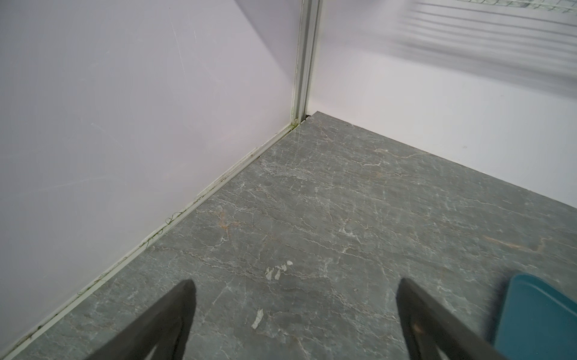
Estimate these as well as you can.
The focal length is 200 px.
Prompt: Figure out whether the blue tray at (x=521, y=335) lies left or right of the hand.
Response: Right

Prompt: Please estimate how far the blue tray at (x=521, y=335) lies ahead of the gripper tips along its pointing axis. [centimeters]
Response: 6.4 centimeters

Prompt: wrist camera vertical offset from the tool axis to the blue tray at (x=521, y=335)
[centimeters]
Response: 16.2 centimeters down

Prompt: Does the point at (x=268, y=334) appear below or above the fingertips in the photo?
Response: Below

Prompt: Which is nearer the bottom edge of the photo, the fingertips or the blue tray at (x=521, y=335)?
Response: The blue tray at (x=521, y=335)

